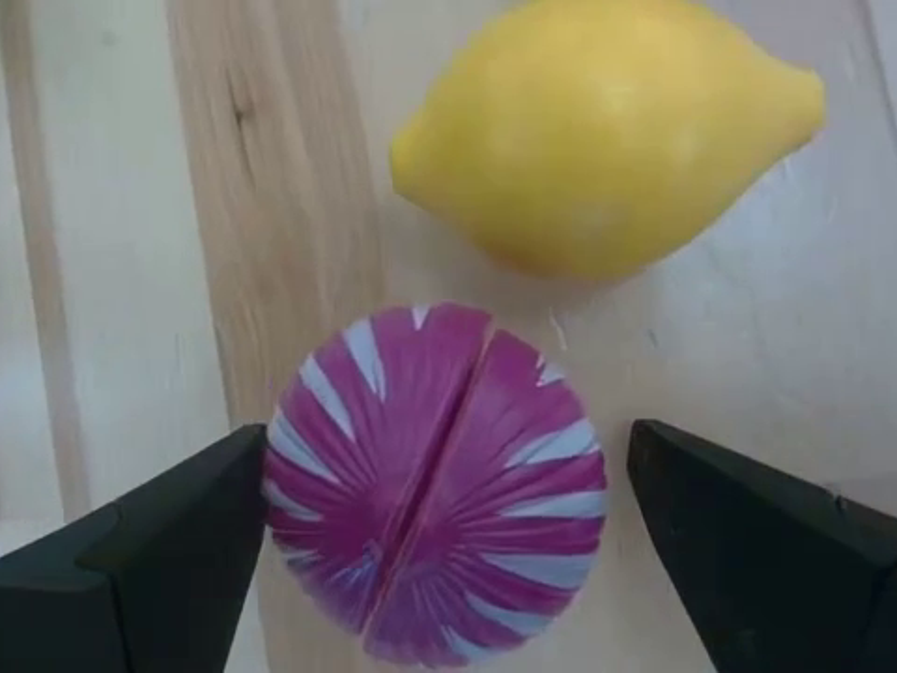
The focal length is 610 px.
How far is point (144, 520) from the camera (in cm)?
6.8
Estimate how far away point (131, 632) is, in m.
0.061
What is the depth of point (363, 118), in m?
0.125
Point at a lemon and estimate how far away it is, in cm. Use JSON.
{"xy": [608, 131], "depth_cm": 7.9}
